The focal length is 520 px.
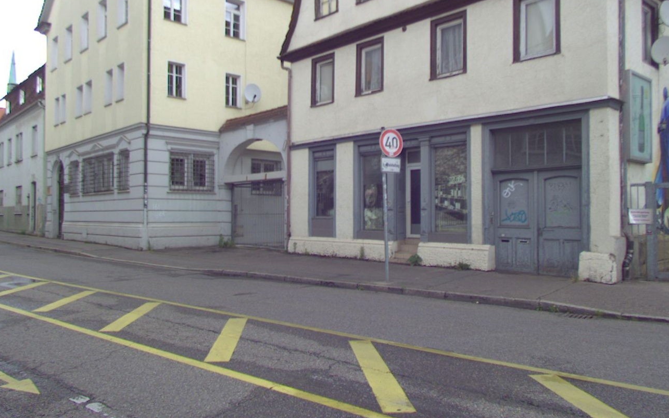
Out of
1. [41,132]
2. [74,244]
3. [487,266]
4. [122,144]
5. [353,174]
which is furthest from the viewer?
[41,132]

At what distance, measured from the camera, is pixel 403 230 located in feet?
48.5

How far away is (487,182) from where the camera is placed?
1257cm

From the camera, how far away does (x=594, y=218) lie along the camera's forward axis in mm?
10883

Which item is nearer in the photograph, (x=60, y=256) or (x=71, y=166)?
(x=60, y=256)

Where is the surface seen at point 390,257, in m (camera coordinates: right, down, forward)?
(1.53, 1.31, 14.41)

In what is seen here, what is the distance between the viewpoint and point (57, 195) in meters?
26.5

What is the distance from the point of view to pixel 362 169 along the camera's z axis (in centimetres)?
1555

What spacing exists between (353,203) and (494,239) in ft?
14.9

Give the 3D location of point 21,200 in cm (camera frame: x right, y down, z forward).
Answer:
(-1922, -49, 3112)

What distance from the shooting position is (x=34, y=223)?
95.8 ft

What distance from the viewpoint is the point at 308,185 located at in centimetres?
1700

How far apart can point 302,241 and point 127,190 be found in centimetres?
796

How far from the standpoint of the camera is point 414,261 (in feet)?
44.7

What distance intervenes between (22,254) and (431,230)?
48.2ft

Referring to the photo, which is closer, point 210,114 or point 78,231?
point 210,114

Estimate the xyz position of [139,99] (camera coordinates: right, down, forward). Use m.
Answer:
(-7.12, -3.88, 18.63)

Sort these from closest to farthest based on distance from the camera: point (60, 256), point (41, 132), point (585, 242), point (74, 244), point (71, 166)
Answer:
point (585, 242) < point (60, 256) < point (74, 244) < point (71, 166) < point (41, 132)

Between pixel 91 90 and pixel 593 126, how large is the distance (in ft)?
64.5

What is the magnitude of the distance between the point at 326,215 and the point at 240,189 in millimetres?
6217

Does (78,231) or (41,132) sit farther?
(41,132)

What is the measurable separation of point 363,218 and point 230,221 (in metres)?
7.42

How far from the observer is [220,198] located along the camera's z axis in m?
20.8
